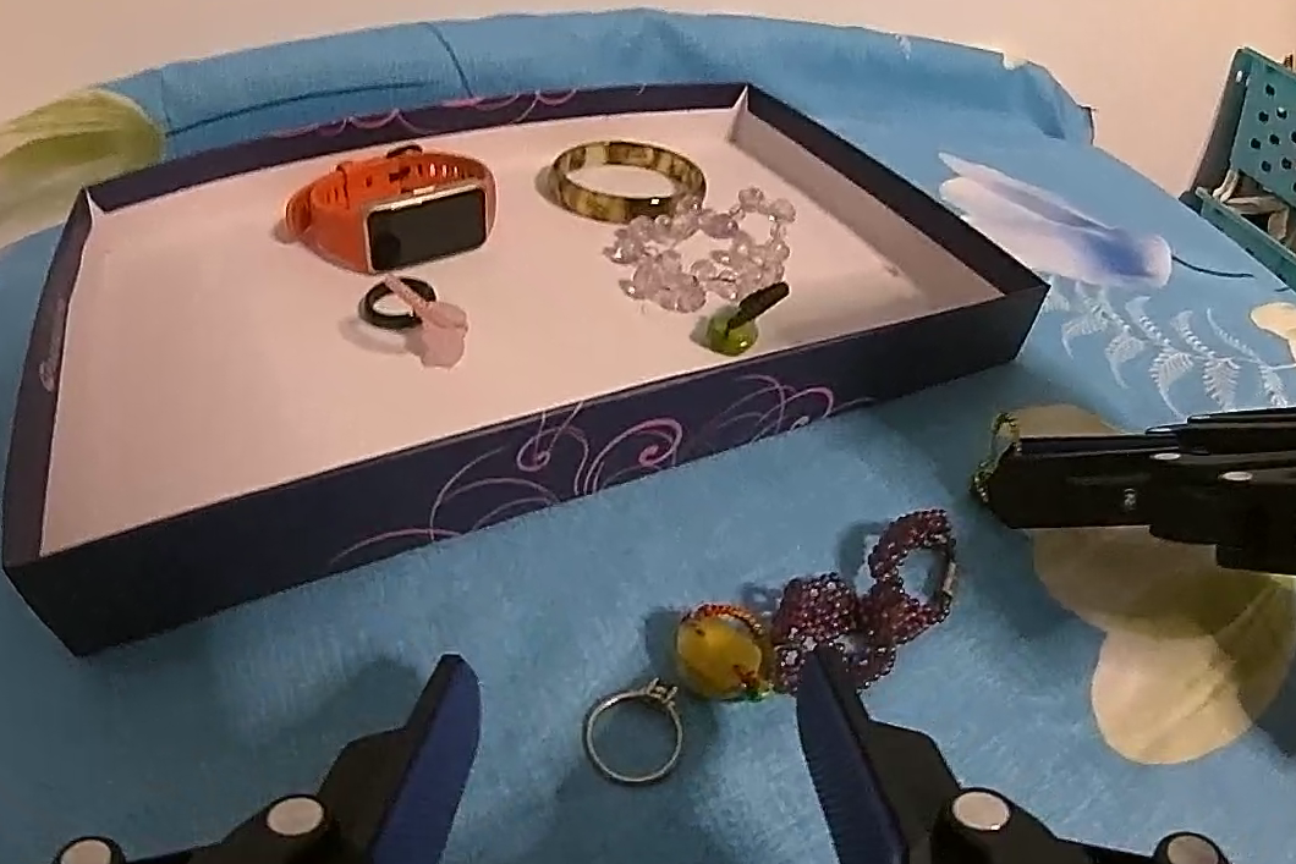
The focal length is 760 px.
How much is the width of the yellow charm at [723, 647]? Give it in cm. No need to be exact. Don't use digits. two centimetres
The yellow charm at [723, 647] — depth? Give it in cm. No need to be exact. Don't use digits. fourteen centimetres
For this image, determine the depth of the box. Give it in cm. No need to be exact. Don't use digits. seventeen centimetres
